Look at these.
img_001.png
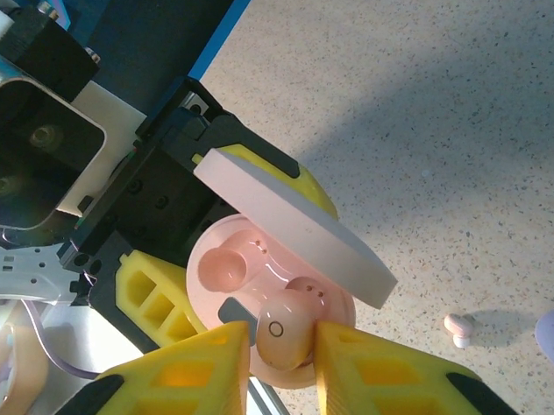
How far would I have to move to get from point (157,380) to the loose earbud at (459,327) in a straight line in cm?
Going straight from point (157,380) to the loose earbud at (459,327) covers 27.9 cm.
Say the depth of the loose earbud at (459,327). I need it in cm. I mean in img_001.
The camera sees the loose earbud at (459,327) at a depth of 27.6 cm.
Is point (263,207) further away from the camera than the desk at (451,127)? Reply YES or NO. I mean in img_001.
NO.
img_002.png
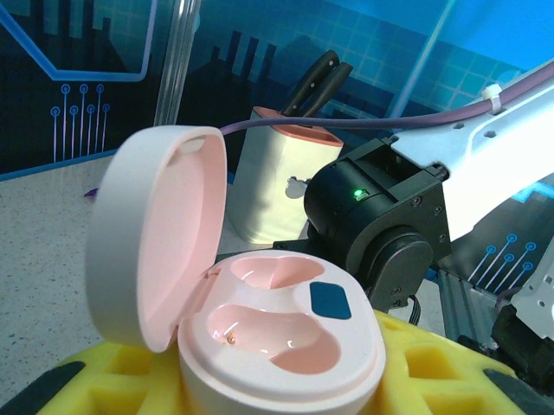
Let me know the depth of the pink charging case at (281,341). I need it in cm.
Relative to the camera, the pink charging case at (281,341) sits at a depth of 6.4 cm.
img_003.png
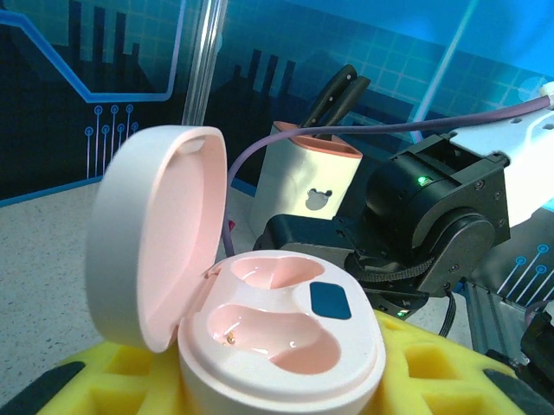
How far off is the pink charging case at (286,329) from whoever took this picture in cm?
In this image, the depth of the pink charging case at (286,329) is roughly 6.7 cm.
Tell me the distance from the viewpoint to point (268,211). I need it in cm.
The estimated depth of point (268,211) from the camera is 57.6 cm.
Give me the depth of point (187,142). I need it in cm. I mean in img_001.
The distance from the camera to point (187,142) is 12.9 cm.
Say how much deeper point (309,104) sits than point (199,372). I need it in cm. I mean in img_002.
The additional distance from the camera to point (309,104), beyond point (199,372), is 49.9 cm.
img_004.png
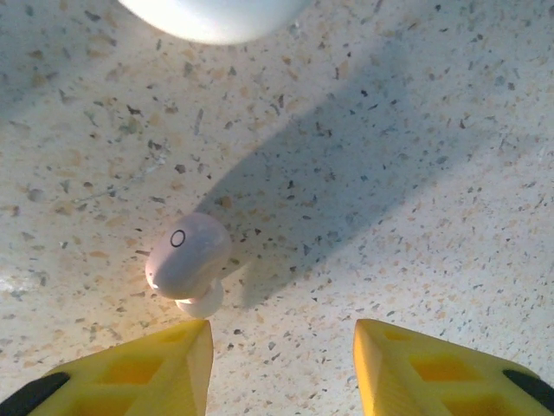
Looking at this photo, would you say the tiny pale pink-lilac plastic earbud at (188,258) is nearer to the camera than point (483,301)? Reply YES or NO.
YES.
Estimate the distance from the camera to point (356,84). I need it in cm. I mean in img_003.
Point (356,84) has a depth from the camera of 54.5 cm.
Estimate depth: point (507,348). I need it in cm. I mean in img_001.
The estimated depth of point (507,348) from the camera is 26.5 cm.
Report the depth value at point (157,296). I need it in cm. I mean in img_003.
Seen from the camera, point (157,296) lies at a depth of 6.7 cm.
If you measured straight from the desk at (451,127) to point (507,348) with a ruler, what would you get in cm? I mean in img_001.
The distance separating the desk at (451,127) and point (507,348) is roughly 20.3 cm.
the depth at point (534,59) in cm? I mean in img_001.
Relative to the camera, point (534,59) sits at a depth of 31.0 cm.
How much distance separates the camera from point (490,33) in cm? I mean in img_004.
From where the picture was taken, point (490,33) is about 10.1 cm away.
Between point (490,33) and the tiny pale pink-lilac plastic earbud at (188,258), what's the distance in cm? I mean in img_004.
Going straight from point (490,33) to the tiny pale pink-lilac plastic earbud at (188,258) covers 10.8 cm.
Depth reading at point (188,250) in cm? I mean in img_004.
The camera's distance to point (188,250) comes out to 8.0 cm.
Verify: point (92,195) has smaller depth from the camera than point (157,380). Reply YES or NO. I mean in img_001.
NO.
